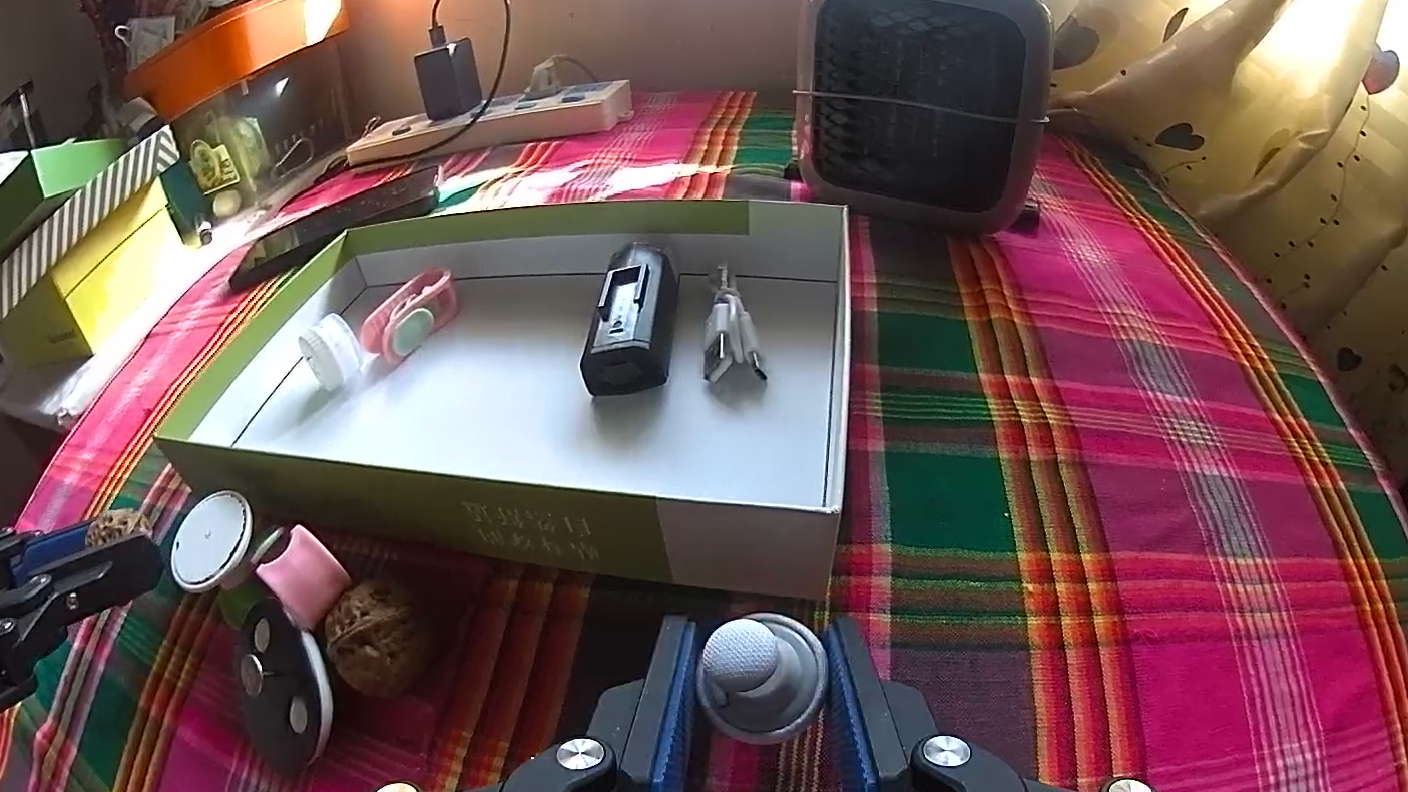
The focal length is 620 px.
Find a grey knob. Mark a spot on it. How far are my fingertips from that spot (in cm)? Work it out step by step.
Where the fingertips would meet: at (758, 650), depth ≈ 12.9 cm
Grey knob: at (761, 674), depth ≈ 9.6 cm
Forward = object depth - fingertip depth = 9.6 - 12.9 = -3.3 cm
Right of the fingertips ≈ 0.0 cm
Down from the fingertips ≈ -0.5 cm
Total distance = √(forward² + right² + down²) = √((-3.3)² + 0.0² + (-0.5)²) = 3.3 cm
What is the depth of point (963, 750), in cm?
7.7
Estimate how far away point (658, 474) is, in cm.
17.7
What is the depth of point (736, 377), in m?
0.203
